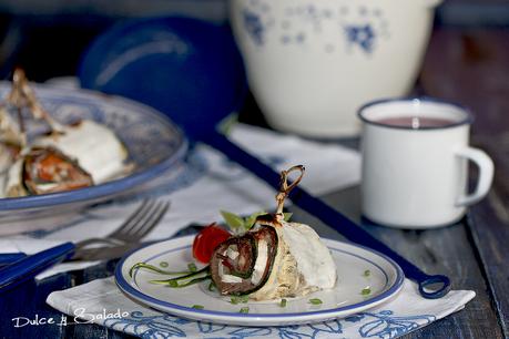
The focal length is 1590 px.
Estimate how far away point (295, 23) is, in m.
1.193
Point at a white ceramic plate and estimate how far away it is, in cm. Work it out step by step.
Location: (262, 311)
Endpoints: (118, 285), (399, 289)
Size in pixels = sqrt((399 - 118)^2 + (289 - 285)^2) = 281 px
Actual size: about 14.9 cm
Depth = focal length * actual size / size in pixels = 1590 * 14.9 / 281 = 84.3 cm
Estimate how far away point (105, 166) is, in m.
1.020
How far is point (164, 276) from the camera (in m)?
0.868
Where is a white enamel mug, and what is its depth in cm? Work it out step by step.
Location: (418, 163)
Endpoints: (396, 100), (440, 225)
Size in pixels = sqrt((440 - 396)^2 + (225 - 100)^2) = 133 px
Actual size: about 8.4 cm
Depth = focal length * actual size / size in pixels = 1590 * 8.4 / 133 = 100.4 cm
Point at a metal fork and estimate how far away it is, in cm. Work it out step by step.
Location: (131, 226)
Endpoints: (73, 257), (169, 205)
Size in pixels = sqrt((169 - 73)^2 + (257 - 205)^2) = 109 px
Actual size: about 6.8 cm
Depth = focal length * actual size / size in pixels = 1590 * 6.8 / 109 = 99.2 cm
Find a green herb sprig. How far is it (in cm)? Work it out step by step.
Location: (244, 222)
Endpoints: (225, 222), (291, 216)
Size in pixels = sqrt((291 - 225)^2 + (222 - 216)^2) = 66 px
Actual size: about 3.8 cm
Depth = focal length * actual size / size in pixels = 1590 * 3.8 / 66 = 91.5 cm
